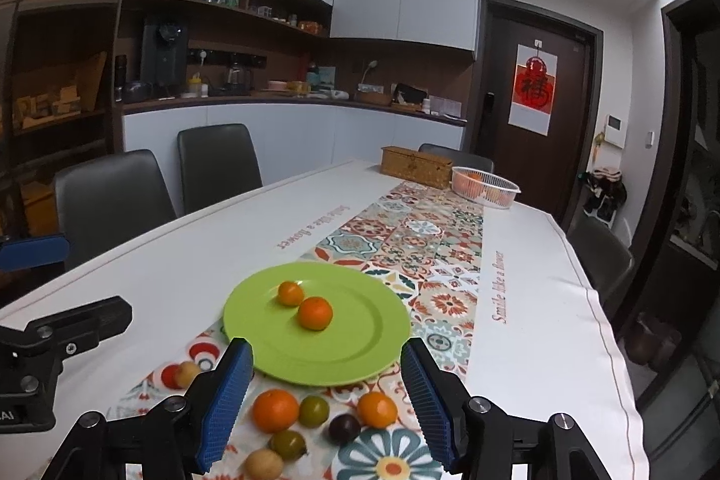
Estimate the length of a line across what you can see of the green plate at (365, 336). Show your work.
Physical size ≈ 21.1 cm
Edge pixels: (223, 315), (409, 332)
Size in the image = √((409 - 223)² + (332 - 315)²) = 187 px
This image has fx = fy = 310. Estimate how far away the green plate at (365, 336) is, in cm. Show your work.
Distance = focal length × physical size / size in the image = 310 × 21.1 / 187 = 35.0 cm
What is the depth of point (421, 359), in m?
0.102
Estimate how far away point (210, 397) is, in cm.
8.1
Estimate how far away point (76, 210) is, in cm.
65.9
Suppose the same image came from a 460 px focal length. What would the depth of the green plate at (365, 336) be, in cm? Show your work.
Distance = focal length × physical size / size in the image = 460 × 21.1 / 187 = 51.9 cm
